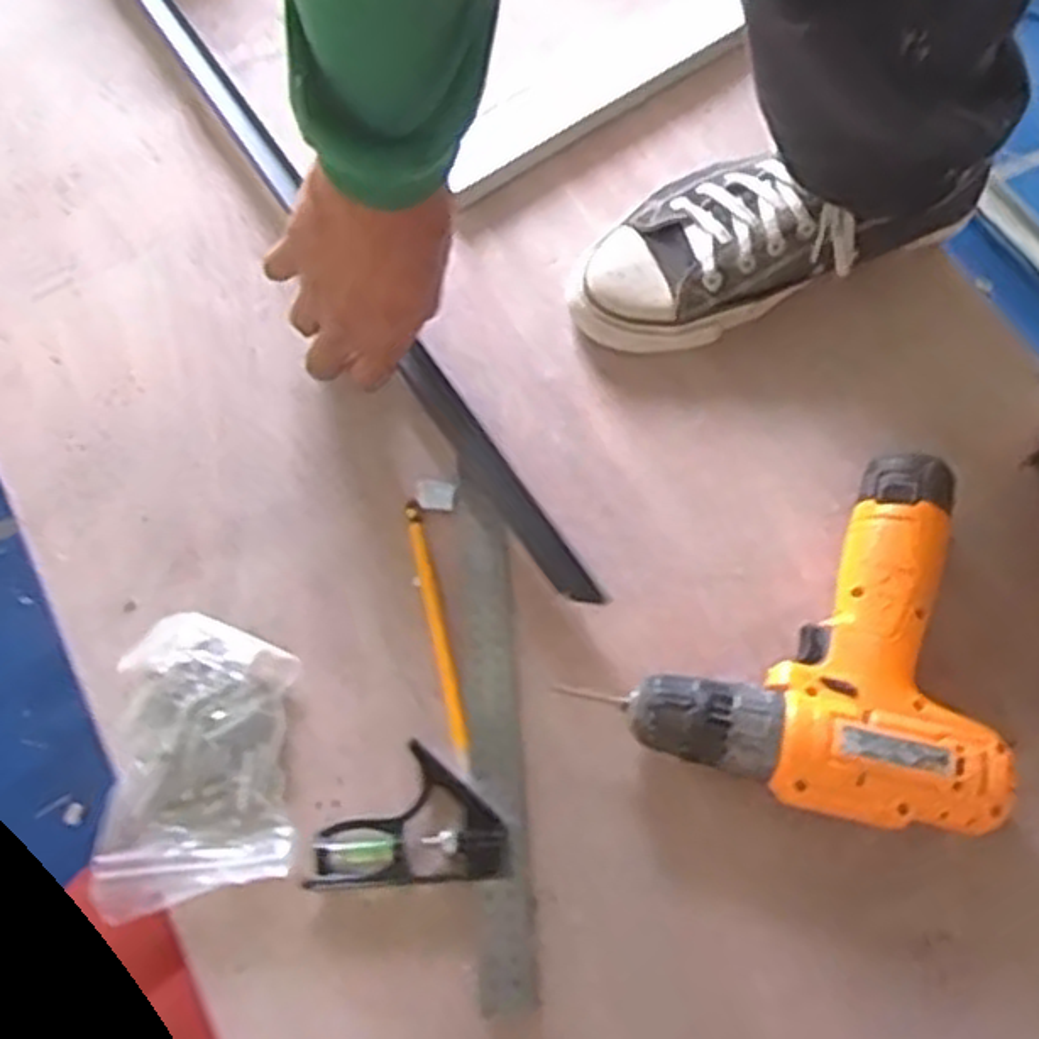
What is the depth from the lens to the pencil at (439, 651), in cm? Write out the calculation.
Edges: (410, 500), (468, 767)
Actual span across the view ≈ 15.0 cm
Span in pixels = √((468 − 410)² + (767 − 500)²) = 273 px
Focal length ≈ 1050 px
Depth = focal length × actual span / span in pixels = 1050 × 15.0 / 273 = 57.7 cm
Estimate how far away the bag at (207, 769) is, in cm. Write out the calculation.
Edges: (182, 612), (176, 906)
Actual span across the view ≈ 14.8 cm
Span in pixels = √((182 − 176)² + (906 − 612)²) = 294 px
Depth = focal length × actual span / span in pixels = 1050 × 14.8 / 294 = 52.9 cm
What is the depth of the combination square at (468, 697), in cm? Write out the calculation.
Edges: (448, 481), (485, 1018)
Actual span across the view ≈ 27.8 cm
Span in pixels = √((485 − 448)² + (1018 − 481)²) = 538 px
Depth = focal length × actual span / span in pixels = 1050 × 27.8 / 538 = 54.3 cm
